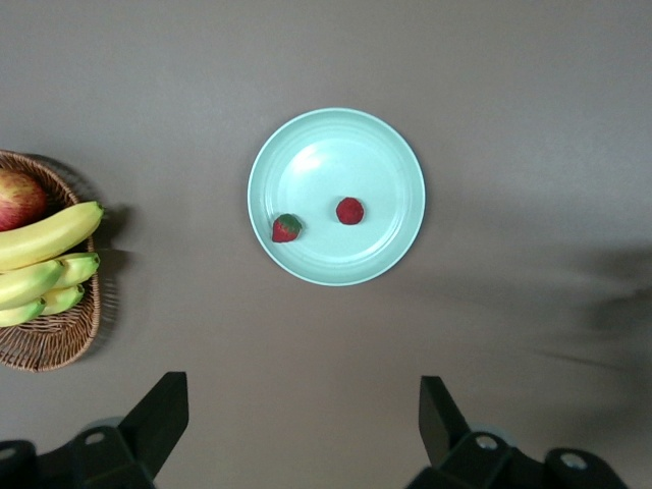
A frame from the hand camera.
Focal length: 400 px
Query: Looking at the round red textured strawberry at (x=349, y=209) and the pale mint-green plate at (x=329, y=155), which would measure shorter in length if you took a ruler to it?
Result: The round red textured strawberry
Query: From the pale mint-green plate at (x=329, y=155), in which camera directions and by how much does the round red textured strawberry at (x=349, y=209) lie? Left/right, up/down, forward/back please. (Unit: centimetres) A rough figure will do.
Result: Right: 2 cm / down: 6 cm / back: 1 cm
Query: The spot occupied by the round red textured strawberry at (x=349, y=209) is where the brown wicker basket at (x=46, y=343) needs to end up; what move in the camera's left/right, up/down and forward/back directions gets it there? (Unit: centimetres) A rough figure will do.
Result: Right: 40 cm / up: 17 cm / back: 8 cm
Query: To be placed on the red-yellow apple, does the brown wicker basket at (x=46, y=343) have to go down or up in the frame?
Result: Up
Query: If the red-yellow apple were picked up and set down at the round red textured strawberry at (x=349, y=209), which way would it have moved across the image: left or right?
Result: Right
